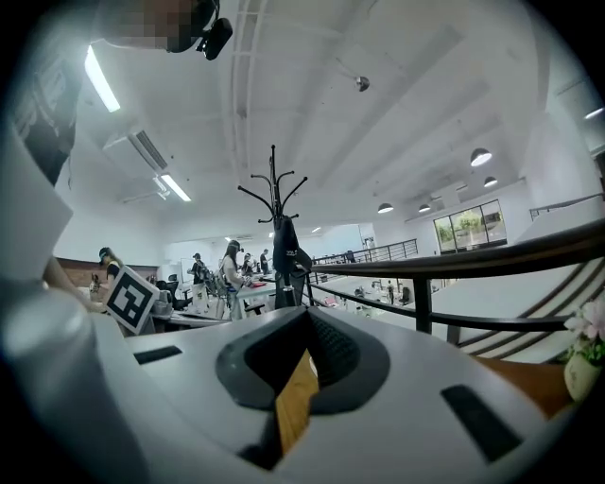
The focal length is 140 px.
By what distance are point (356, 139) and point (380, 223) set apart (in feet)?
10.953

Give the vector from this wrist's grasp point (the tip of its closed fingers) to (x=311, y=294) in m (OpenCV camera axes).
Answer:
(0.070, 0.645, 1.605)

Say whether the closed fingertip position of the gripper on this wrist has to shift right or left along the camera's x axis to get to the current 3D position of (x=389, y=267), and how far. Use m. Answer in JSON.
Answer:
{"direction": "right", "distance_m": 0.376}

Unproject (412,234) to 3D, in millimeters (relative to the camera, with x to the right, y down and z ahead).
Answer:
(4559, -156, 5327)

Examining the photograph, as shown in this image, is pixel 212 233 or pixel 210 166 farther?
pixel 212 233

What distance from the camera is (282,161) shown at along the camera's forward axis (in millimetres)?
3301

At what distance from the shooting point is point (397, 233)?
17.270ft

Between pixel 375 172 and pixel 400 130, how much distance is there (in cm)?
159.9

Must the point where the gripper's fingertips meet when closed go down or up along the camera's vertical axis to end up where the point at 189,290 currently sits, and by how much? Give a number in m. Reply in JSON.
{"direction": "down", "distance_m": 1.246}

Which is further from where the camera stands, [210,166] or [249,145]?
[210,166]

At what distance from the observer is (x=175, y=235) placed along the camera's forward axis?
3642mm

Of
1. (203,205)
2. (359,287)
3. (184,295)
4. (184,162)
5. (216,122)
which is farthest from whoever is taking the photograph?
(359,287)

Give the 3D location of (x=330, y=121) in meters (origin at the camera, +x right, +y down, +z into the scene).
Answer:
(0.472, -2.311, 2.340)

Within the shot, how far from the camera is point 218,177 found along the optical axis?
10.367 ft

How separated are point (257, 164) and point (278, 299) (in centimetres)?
311.9

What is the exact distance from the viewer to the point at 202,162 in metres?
2.511

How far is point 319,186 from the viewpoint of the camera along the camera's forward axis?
4564 mm

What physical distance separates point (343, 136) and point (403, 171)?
260.3 cm

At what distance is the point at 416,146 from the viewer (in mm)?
2915

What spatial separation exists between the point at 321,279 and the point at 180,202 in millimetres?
5217

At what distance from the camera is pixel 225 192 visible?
383.7 centimetres

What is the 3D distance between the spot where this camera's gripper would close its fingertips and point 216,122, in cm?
300.2

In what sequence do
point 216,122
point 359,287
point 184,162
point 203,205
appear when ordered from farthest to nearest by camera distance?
1. point 359,287
2. point 203,205
3. point 184,162
4. point 216,122

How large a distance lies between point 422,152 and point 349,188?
8.489 feet

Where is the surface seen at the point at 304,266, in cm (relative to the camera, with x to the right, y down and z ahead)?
(-0.8, 14.4, 73.7)

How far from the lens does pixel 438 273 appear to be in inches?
14.88

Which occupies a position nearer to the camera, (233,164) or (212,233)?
(233,164)
